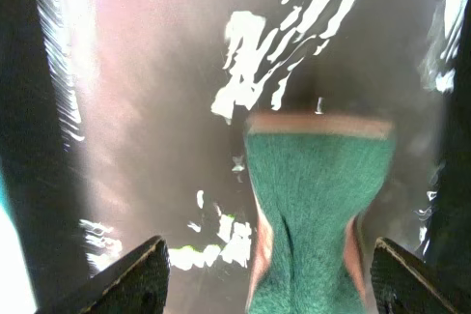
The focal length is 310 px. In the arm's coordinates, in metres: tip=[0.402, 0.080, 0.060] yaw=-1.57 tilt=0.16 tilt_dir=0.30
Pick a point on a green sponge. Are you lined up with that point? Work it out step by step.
Green sponge: at (318, 172)
Where the gripper would land: (273, 206)
Gap right in the image ≈ 0.017 m
Gap up in the image ≈ 0.015 m
Image right, in the arm's axes = (cos(yaw), sin(yaw)) = (cos(-1.57), sin(-1.57)) = (0.001, -1.000)
Image up, in the arm's axes = (-sin(yaw), cos(yaw)) = (1.000, 0.001)
Move = gap right × image right + gap up × image up = 0.017 × (0.001, -1.000) + 0.015 × (1.000, 0.001) = (0.015, -0.017) m
New position = tip + move = (0.402, 0.080) + (0.015, -0.017) = (0.417, 0.063) m
Length of the move = √(0.015² + (-0.017)²) = 0.023 m
Lined up (within 0.02 m)? 0.023 ≥ 0.02, so no
